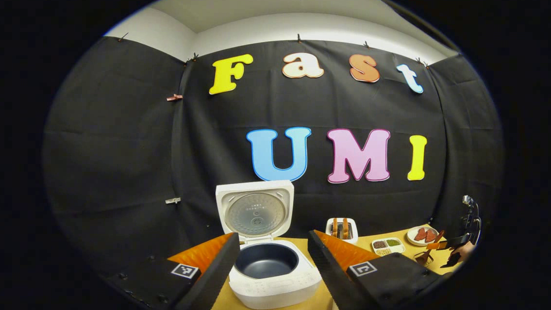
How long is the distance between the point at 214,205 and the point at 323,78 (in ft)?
3.392

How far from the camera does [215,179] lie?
2.665ft

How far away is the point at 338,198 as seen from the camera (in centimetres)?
71.5

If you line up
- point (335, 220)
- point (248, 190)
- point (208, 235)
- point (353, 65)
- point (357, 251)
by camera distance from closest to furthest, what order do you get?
point (357, 251), point (248, 190), point (335, 220), point (353, 65), point (208, 235)

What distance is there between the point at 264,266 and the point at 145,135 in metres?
0.927

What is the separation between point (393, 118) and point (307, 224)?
80.0cm

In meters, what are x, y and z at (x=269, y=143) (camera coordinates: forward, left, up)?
(0.774, 0.031, 0.066)

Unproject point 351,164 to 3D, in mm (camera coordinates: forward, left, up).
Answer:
(703, -377, -48)

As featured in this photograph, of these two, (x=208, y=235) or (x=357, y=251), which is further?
(x=208, y=235)

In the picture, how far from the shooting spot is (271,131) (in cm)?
77.4

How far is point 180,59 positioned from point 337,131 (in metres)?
1.290

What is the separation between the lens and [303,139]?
2.463 feet

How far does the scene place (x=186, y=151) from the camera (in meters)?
0.837

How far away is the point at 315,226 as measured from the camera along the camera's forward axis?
728 millimetres

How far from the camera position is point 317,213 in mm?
730

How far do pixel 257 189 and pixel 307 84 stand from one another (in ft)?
2.209

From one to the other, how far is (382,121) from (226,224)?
2.906ft

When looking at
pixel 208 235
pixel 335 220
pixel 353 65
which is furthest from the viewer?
pixel 208 235

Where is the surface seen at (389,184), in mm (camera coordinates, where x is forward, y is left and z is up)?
(635, -589, -165)

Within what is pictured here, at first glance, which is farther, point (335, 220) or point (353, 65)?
point (353, 65)

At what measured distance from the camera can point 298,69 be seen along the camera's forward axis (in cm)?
75.9

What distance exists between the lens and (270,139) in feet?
2.540

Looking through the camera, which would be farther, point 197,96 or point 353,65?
point 197,96
